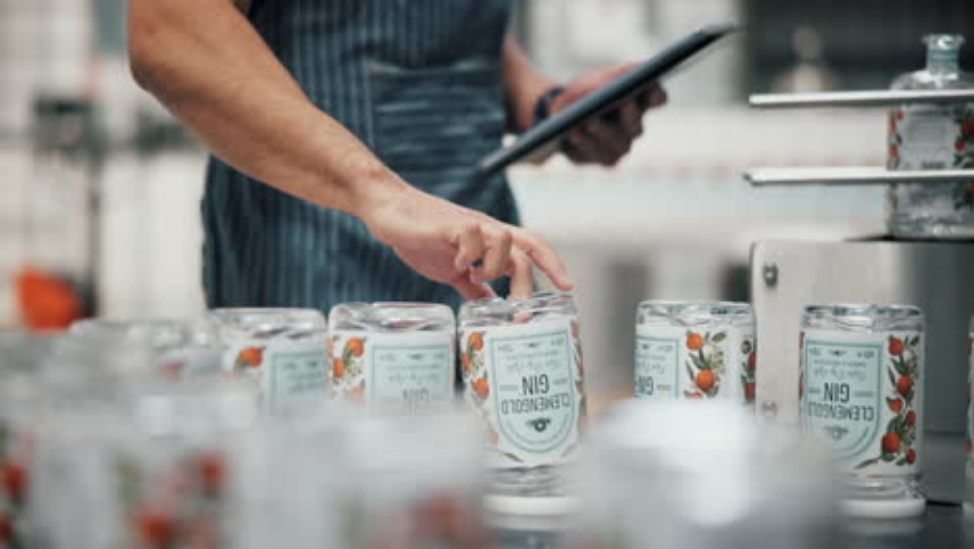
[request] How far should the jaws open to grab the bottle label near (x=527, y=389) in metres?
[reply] 0.08 meters
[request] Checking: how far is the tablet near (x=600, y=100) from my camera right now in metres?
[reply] 1.65 meters
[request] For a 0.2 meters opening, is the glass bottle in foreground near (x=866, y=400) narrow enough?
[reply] yes
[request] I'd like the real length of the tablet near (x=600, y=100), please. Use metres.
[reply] 0.25 meters
